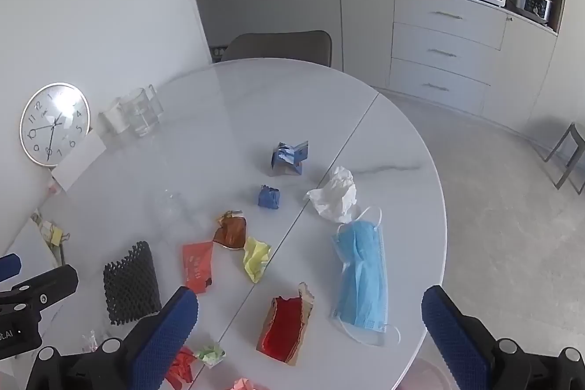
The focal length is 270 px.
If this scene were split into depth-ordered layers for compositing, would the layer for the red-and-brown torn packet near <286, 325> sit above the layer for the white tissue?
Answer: yes
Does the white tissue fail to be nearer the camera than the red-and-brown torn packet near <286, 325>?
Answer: yes
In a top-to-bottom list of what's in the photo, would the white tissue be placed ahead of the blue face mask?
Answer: yes
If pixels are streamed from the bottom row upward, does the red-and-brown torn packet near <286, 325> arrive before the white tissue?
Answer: yes
